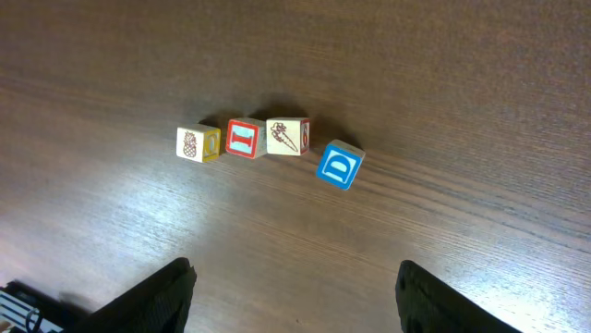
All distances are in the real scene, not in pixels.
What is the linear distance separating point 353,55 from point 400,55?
0.123 ft

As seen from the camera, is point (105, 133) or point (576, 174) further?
point (105, 133)

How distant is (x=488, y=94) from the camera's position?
8.86 inches

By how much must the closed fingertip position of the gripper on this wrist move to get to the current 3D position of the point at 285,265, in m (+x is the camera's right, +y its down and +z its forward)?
(-0.007, 0.070, 0.222)

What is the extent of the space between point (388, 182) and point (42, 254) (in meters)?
0.52

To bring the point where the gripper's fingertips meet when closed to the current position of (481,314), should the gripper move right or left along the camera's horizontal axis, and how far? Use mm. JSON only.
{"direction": "right", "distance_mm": 39}

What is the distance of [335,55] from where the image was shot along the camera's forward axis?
25.4 centimetres

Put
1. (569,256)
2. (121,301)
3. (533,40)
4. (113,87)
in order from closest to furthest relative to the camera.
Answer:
(121,301) → (533,40) → (569,256) → (113,87)

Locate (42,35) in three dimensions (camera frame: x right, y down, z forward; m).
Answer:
(-0.302, -0.157, 0.358)

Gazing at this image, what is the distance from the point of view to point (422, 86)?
0.24 meters

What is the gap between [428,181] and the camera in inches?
9.92

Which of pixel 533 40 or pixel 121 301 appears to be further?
pixel 533 40

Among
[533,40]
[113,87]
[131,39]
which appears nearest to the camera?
[533,40]

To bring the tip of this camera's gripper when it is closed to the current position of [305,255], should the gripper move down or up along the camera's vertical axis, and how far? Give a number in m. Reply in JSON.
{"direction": "down", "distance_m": 0.057}

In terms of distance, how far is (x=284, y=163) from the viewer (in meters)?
0.29

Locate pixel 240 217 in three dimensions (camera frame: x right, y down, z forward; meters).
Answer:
(-0.056, 0.056, 0.322)

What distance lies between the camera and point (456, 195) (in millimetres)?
247

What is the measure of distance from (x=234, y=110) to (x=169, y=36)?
102 millimetres

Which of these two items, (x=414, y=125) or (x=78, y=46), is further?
(x=78, y=46)

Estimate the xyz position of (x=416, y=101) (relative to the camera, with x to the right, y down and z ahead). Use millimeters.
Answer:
(100, -52, 242)

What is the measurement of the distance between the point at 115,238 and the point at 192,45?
0.27 meters

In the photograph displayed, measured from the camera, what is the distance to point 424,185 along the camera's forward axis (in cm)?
25.4

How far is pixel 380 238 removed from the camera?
0.906ft

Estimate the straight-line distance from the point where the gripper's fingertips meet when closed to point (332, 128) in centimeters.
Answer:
19.0

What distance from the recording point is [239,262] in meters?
0.34

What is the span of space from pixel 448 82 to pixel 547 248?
0.499 ft

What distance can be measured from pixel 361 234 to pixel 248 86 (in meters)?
0.18
